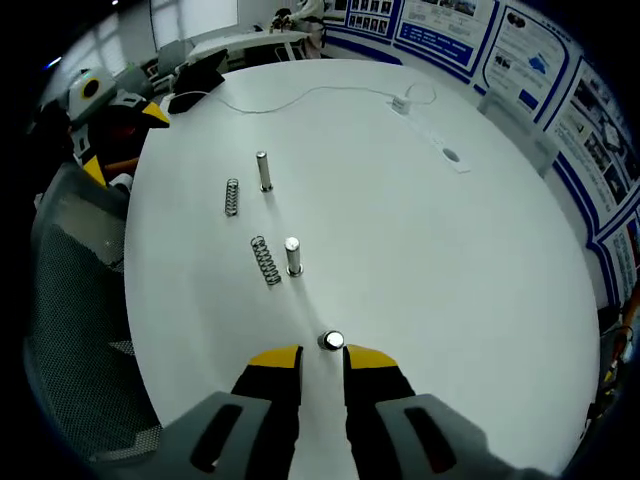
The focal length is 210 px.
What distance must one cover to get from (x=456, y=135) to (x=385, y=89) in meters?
0.249

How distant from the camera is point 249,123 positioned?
12.97 inches

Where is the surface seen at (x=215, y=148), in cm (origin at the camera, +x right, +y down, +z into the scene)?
(-18.2, -16.6, 29.4)

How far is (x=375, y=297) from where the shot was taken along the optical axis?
209 mm

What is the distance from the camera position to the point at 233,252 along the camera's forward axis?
0.216 metres

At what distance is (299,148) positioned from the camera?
30.0 cm

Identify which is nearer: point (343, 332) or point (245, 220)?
point (343, 332)

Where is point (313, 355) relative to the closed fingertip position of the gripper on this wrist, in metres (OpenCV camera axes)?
(-0.014, 0.039, 0.053)

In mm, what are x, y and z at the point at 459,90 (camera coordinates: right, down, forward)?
(1381, -1596, 1352)

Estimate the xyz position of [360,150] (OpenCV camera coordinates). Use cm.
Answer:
(5.9, -15.6, 31.1)

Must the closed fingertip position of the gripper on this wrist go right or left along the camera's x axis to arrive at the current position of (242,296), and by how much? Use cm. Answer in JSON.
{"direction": "left", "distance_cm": 8.5}

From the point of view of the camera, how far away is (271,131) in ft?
1.047

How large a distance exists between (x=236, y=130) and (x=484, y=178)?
1.654ft

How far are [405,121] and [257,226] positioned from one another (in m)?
0.393

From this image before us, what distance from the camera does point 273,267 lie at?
210mm

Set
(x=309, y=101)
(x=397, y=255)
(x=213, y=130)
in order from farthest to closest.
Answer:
(x=309, y=101)
(x=213, y=130)
(x=397, y=255)

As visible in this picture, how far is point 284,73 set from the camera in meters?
0.481

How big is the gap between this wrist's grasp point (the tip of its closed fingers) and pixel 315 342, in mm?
66

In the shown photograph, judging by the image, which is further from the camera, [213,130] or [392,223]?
[213,130]

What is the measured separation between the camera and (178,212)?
23.3 centimetres

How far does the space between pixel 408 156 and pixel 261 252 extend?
0.941 ft

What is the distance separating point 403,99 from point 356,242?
37.8 cm

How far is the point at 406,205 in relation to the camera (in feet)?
0.878

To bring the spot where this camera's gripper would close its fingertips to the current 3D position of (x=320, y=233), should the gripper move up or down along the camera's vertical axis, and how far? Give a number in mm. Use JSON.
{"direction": "up", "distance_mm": 77}

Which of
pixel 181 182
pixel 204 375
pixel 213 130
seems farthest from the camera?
pixel 213 130

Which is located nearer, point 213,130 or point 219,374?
point 219,374

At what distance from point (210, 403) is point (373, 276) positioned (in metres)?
0.195
